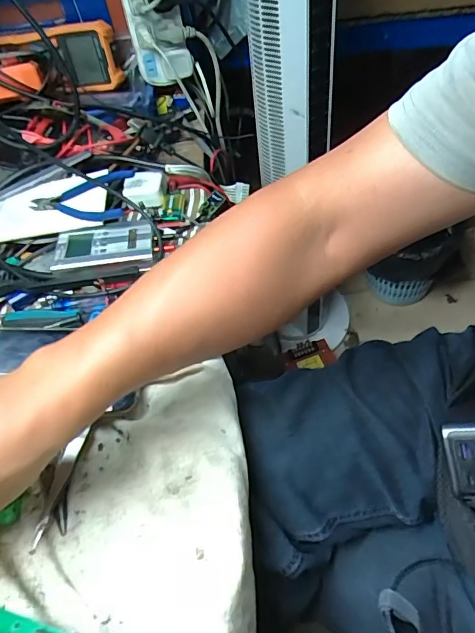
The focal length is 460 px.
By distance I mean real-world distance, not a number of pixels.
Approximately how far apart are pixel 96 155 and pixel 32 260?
144mm

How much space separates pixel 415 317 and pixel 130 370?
1125 mm

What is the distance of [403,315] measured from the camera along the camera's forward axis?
4.127 feet

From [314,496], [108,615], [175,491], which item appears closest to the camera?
[108,615]

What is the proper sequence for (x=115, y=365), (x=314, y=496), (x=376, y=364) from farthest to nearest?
(x=376, y=364), (x=314, y=496), (x=115, y=365)

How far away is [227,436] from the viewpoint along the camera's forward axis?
1.277ft

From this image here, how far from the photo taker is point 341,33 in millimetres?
722

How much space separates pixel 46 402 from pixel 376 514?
1.039 ft

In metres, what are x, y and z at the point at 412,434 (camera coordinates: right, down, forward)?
(0.162, 0.108, 0.425)

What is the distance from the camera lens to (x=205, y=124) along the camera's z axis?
664 mm

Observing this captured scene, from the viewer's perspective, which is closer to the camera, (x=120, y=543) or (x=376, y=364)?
(x=120, y=543)

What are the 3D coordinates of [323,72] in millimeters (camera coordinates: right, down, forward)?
(129, -366, 648)

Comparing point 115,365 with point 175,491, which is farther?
point 175,491

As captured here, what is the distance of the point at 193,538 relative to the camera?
1.133 ft

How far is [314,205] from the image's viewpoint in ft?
0.985

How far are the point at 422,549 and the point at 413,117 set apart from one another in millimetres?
381

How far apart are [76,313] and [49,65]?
0.353m

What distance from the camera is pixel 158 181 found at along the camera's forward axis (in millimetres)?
552

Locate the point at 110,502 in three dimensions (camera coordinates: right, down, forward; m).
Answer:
(-0.093, 0.137, 0.361)

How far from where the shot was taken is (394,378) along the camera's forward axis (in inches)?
17.81

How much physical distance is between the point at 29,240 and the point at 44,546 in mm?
305

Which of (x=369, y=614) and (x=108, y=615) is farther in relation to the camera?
(x=369, y=614)

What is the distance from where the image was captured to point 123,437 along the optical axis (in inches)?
15.27
